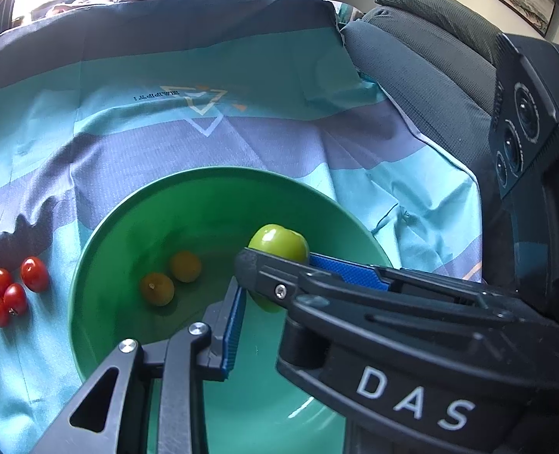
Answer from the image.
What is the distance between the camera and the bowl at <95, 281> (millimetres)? 102 millimetres.
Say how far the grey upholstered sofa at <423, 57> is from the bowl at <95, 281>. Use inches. 35.3 inches.
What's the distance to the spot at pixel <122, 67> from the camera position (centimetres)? 30.5 centimetres.
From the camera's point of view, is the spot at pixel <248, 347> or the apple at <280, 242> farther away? The spot at pixel <248, 347>.
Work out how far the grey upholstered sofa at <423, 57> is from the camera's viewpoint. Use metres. 0.501 metres.
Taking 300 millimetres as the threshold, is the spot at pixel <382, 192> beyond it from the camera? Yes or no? Yes.
